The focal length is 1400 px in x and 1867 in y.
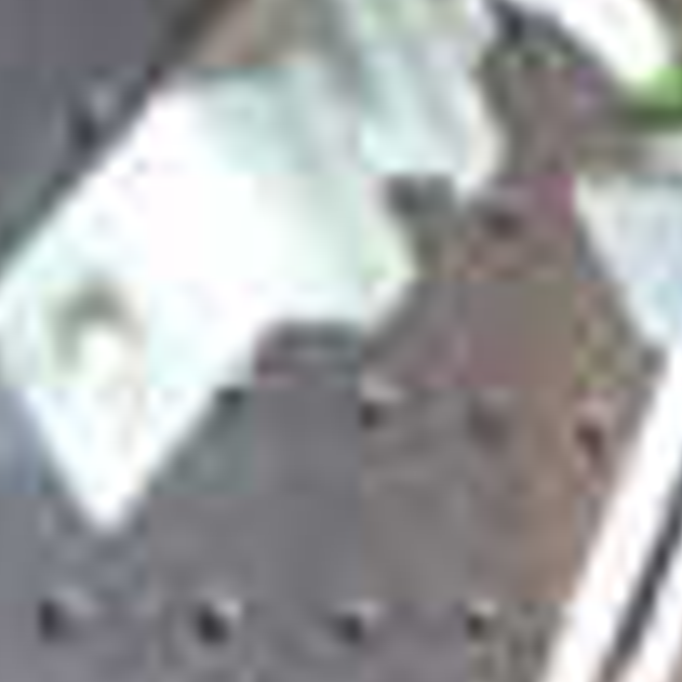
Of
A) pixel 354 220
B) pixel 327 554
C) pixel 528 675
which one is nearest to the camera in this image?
pixel 354 220

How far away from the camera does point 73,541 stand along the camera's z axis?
0.183 metres

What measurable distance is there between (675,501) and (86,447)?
4.77 inches

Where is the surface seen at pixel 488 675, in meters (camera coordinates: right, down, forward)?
(0.024, 0.041, 0.227)

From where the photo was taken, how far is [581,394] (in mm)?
238

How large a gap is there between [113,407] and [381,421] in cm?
4.9

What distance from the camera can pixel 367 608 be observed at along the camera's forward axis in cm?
21.2

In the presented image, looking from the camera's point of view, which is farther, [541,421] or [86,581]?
[541,421]

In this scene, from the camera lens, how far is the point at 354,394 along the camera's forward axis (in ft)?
0.701

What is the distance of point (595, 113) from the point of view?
23.9cm

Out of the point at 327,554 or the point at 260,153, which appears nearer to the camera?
the point at 260,153

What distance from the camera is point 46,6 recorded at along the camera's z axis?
178 millimetres

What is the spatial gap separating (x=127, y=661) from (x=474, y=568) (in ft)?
0.206

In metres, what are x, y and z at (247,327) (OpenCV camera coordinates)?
(-0.013, -0.001, 0.194)

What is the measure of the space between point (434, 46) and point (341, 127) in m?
0.018

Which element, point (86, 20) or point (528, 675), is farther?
point (528, 675)

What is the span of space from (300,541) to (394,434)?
0.81 inches

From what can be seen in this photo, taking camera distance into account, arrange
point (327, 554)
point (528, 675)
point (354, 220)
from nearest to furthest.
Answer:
point (354, 220)
point (327, 554)
point (528, 675)

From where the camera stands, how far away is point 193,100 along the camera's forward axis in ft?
0.591

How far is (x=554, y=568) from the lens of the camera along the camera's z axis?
0.236 m

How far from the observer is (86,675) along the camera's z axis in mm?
184

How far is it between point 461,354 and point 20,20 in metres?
0.083

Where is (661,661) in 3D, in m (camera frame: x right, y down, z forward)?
(0.058, 0.044, 0.248)
